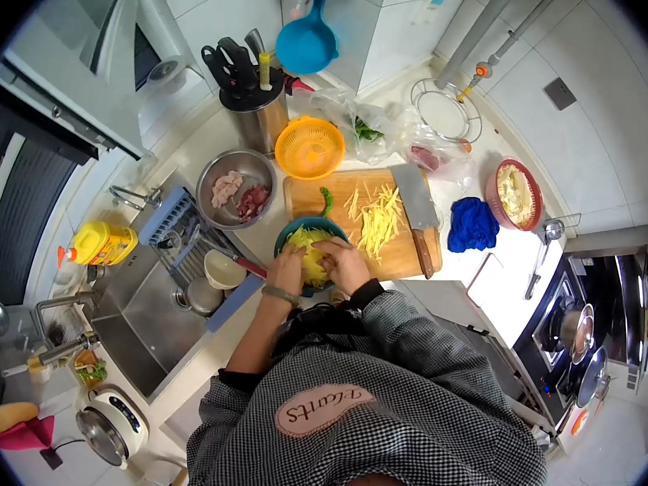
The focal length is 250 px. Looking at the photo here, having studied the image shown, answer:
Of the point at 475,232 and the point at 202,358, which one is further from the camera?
the point at 475,232

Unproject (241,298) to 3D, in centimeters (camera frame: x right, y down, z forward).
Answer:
(-21.3, 14.2, 60.6)

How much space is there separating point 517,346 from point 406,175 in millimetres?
728

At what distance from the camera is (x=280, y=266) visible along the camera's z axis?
1.402ft

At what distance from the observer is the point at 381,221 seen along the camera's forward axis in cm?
61.8

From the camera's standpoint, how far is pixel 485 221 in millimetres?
656

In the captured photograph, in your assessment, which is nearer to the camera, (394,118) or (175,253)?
(394,118)

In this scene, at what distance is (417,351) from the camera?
14.24 inches

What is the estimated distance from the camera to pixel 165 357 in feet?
2.42

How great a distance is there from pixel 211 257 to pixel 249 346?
397 mm

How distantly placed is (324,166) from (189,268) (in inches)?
19.70

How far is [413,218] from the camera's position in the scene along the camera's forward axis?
621 mm

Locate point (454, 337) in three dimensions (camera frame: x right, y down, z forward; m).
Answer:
(0.223, 0.160, 0.361)

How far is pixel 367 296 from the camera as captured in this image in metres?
0.45

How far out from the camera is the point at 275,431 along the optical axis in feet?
0.73

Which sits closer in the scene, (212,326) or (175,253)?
(212,326)

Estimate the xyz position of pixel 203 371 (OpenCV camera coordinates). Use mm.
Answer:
(-341, 355, 570)

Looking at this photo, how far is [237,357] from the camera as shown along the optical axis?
1.177 feet

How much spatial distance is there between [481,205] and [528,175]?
0.792 feet

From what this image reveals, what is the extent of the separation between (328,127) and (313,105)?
0.11 meters

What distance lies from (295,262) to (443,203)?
476mm
